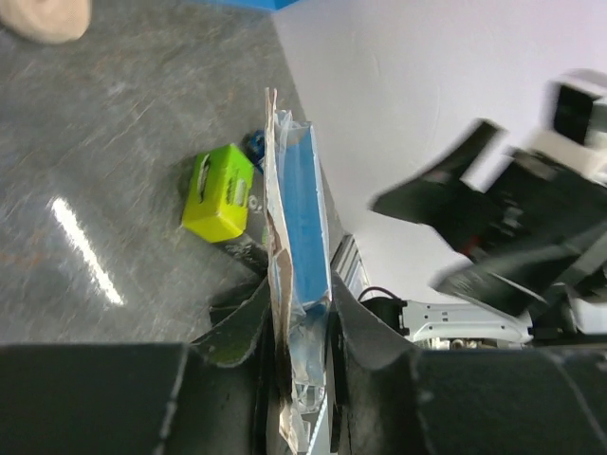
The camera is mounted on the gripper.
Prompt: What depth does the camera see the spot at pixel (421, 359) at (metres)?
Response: 0.033

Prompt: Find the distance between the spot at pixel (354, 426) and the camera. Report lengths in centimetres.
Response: 6.2

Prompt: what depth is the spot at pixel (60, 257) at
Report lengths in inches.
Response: 11.1

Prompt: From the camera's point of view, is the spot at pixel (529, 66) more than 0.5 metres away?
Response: Yes

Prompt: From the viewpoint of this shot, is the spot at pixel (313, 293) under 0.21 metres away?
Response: Yes

